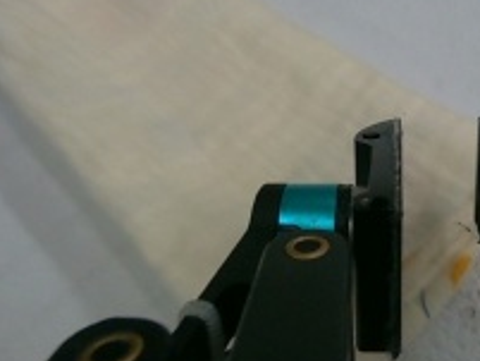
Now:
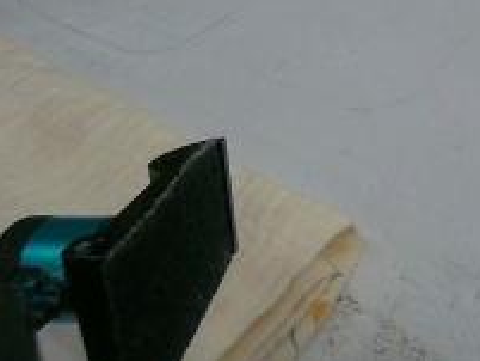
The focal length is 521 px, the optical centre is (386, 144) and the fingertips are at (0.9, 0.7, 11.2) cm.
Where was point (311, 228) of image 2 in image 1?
[459, 157]
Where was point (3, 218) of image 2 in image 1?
[58, 102]
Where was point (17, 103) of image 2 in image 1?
out of view
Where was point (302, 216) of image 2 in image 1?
[445, 138]
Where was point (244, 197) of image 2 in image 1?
[364, 103]
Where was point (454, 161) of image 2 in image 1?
out of view
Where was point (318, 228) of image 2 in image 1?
[468, 158]
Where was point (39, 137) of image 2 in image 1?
[106, 6]
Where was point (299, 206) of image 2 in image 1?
[440, 124]
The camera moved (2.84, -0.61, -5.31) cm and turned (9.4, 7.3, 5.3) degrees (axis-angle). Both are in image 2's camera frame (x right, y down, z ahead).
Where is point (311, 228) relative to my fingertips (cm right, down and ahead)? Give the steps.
Match in image 1: (459, 157)
Lens distortion: small
Without the rotation = (459, 157) rotated by (-9.4, -7.3, -5.3) degrees = (398, 239)
Shift in x = 398 - 311 = 87 px
Pixels from centre = 398 - 386 = 12 px
Depth = (focal length * move right - pixels from centre * move ahead) / shift = (521 * 2.84 - 12 * (-5.31)) / 87 = (1479.64 - (-63.72)) / 87 = 1543.36 / 87 = 17.7 cm
Right of the camera = (x - centre x) * depth / focal length = (311 - 386) * 17.7 / 521 = -2.5 cm
Down from the camera = (y - centre y) * depth / focal length = (228 - 144) * 17.7 / 521 = 2.9 cm
From the fingertips = (right, down, depth) - fingertips = (-2.5, 2.9, 17.7) - (0.9, 0.7, 11.2) = (-3.4, 2.2, 6.5) cm
Between the fingers? no
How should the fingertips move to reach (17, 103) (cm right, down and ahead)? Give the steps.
Match in image 1: out of view, so can't triangulate
Depth ~ 23.1 cm
Right of the camera = (x - centre x) * depth / focal length = (17 - 386) * 23.1 / 521 = -16.4 cm
Down from the camera = (y - centre y) * depth / focal length = (103 - 144) * 23.1 / 521 = -1.8 cm
From the fingertips = (right, down, depth) - fingertips = (-16.4, -1.8, 23.1) - (0.9, 0.7, 11.2) = (-17.3, -2.5, 11.9) cm
Between the fingers? no
